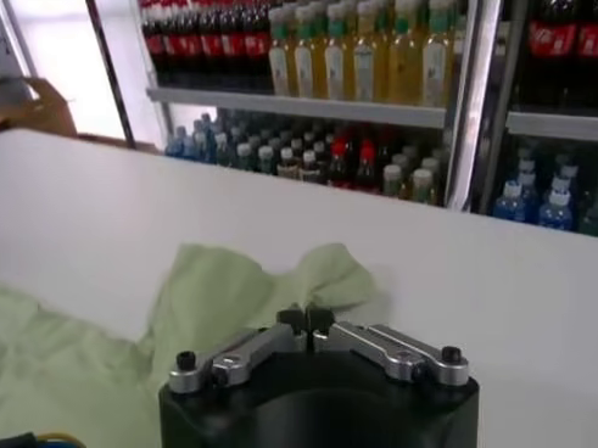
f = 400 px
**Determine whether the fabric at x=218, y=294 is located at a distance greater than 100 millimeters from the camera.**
yep

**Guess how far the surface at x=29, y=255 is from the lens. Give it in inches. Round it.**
13 inches

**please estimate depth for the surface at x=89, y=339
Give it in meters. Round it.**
0.24 meters

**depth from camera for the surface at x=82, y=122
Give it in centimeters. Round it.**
257 centimeters

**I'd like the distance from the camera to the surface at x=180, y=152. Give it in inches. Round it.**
49 inches

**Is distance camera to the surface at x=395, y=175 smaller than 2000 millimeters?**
yep

